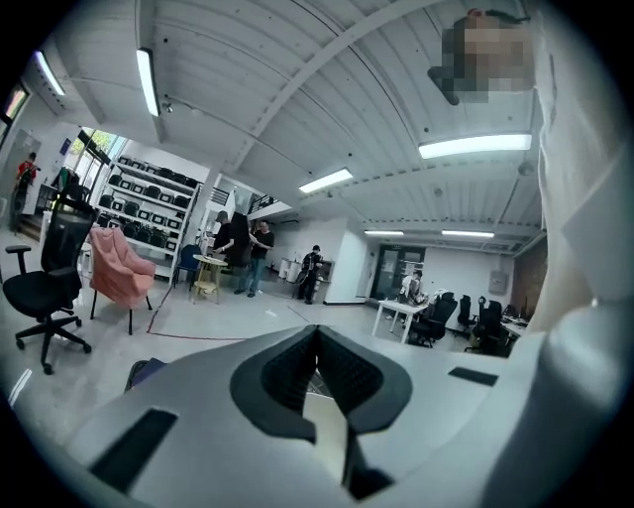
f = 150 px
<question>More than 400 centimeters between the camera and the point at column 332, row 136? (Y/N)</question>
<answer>N.</answer>
